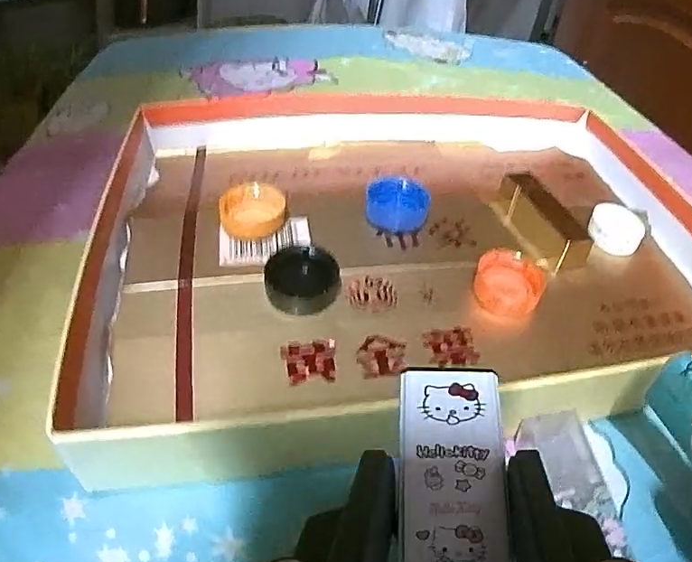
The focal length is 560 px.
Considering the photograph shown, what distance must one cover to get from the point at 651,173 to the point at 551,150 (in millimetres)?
80

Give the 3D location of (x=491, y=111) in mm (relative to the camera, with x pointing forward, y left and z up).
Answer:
(344, -92, 113)

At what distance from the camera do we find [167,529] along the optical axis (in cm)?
15.3

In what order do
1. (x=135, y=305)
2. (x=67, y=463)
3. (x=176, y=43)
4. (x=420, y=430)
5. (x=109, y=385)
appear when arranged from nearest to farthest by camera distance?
(x=420, y=430)
(x=67, y=463)
(x=109, y=385)
(x=135, y=305)
(x=176, y=43)

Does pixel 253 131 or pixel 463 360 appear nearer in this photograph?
pixel 463 360

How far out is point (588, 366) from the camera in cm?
20.8

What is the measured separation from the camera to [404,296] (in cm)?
23.1

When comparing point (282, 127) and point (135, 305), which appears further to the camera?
point (282, 127)

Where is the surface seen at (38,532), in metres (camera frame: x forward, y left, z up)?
(0.146, 0.104, -0.076)

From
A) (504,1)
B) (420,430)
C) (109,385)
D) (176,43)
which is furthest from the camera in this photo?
(504,1)

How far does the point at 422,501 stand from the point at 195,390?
0.352 ft

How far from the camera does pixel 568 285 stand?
24.6 centimetres

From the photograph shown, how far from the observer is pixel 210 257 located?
239 millimetres

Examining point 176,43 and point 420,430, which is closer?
point 420,430

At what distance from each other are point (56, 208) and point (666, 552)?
0.327m

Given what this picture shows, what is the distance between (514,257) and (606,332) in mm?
53

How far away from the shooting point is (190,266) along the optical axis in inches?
9.23

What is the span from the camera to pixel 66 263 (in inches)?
9.65

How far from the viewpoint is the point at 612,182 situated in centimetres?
32.6

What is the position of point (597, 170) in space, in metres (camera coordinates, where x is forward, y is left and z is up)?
(0.337, -0.164, 0.076)

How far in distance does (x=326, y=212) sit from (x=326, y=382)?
101 mm

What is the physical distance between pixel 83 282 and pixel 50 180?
0.509 feet

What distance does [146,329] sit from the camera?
0.209 metres
